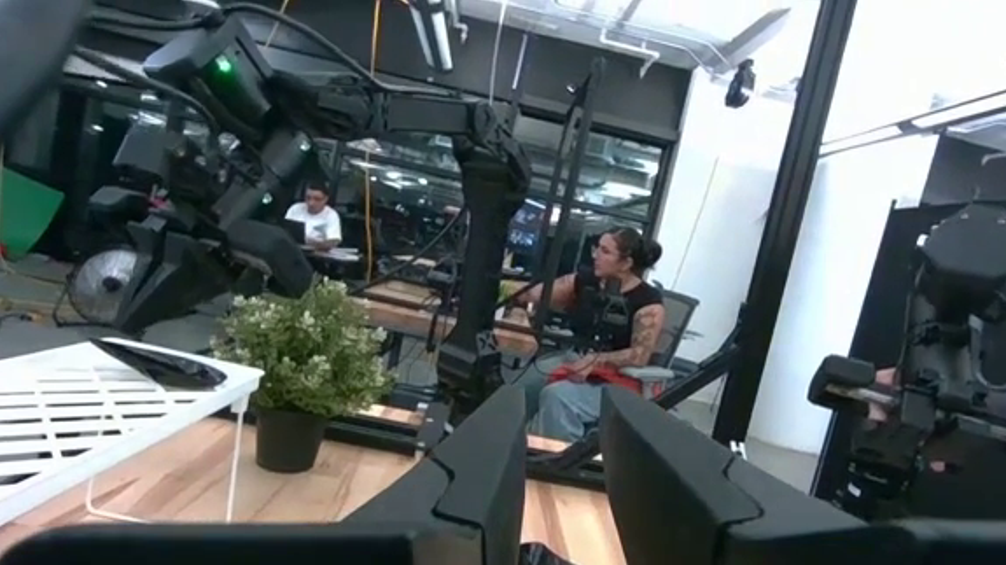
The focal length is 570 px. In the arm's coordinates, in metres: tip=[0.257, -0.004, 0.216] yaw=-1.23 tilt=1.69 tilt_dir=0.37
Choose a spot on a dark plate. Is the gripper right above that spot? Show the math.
Dark plate: at (160, 361)
Where the gripper would land: below the image
Error right in the image ≈ -0.261 m
Error up in the image ≈ 0.304 m
Image right, in the arm's axes = (cos(yaw), sin(yaw)) = (cos(-1.23), sin(-1.23)) = (0.334, -0.942)
Image up, in the arm's axes = (-sin(yaw), cos(yaw)) = (0.942, 0.334)
Move = error right × image right + error up × image up = -0.261 × (0.334, -0.942) + 0.304 × (0.942, 0.334) = (0.199, 0.347) m
Target = tip + move = (0.257, -0.004) + (0.199, 0.347) = (0.456, 0.343) m
Distance to move = √(0.199² + 0.347²) = 0.400 m
Lined up (within 0.02 m)? 0.400 ≥ 0.02, so no
